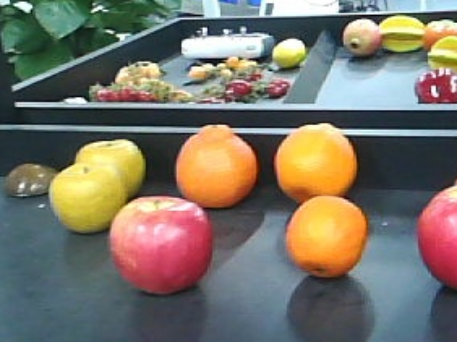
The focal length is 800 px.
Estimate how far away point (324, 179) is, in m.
0.89
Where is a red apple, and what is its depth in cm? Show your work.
Pixel: (161, 234)
Endpoints: (111, 245), (211, 245)
Size in the image = 211 - 111 = 100 px
Real size ~ 8.9 cm
Depth = focal length * real size / size in the image = 800 * 8.9 / 100 = 71.2 cm
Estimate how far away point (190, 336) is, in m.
0.68
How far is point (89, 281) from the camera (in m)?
0.79
